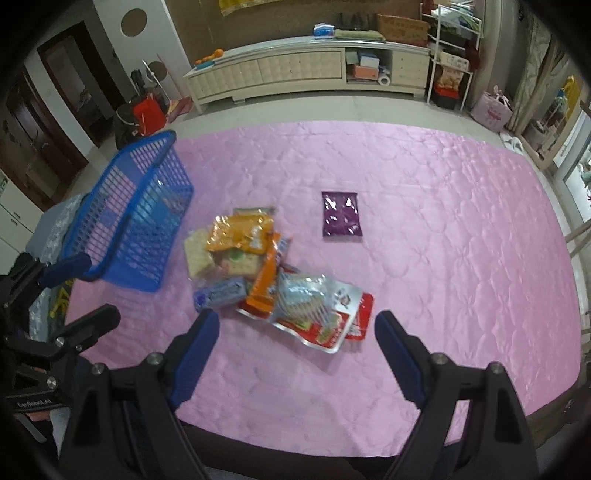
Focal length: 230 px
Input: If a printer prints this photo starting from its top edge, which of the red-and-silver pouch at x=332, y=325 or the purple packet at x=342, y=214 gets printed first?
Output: the purple packet
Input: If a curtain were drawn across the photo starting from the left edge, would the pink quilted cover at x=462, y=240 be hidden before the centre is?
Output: no
